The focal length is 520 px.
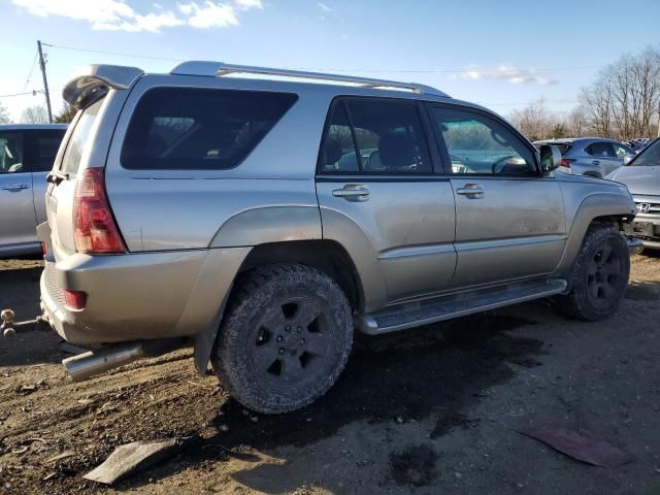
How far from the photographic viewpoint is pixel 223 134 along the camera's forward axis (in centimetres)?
295

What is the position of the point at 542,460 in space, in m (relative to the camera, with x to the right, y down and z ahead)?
(1.13, 1.13, 2.74)

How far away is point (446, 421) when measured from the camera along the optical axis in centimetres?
311

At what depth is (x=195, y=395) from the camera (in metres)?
3.45

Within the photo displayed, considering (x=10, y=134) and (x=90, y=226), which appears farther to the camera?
(x=10, y=134)

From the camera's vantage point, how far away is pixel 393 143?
369 cm

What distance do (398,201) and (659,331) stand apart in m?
2.91

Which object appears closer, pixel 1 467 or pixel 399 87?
pixel 1 467

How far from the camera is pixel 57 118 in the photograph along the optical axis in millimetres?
32656

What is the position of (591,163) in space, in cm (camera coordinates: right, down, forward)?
(629, -202, 1240)

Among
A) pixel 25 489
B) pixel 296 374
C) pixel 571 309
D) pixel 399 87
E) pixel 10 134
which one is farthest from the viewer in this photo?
pixel 10 134

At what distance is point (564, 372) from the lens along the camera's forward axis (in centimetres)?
378

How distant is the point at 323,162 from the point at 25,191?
15.8 ft

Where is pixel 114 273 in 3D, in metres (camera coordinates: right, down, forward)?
(-1.06, 0.13, 2.54)

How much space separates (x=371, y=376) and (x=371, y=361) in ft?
0.92

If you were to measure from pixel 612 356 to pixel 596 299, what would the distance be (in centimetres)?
90

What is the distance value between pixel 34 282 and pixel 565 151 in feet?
38.0

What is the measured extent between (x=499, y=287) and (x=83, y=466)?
10.7ft

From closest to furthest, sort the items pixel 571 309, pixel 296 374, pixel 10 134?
pixel 296 374 → pixel 571 309 → pixel 10 134

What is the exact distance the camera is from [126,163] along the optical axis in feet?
8.63

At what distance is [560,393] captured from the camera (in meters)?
3.47

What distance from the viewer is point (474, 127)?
4.19 m

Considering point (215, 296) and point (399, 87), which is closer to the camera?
point (215, 296)
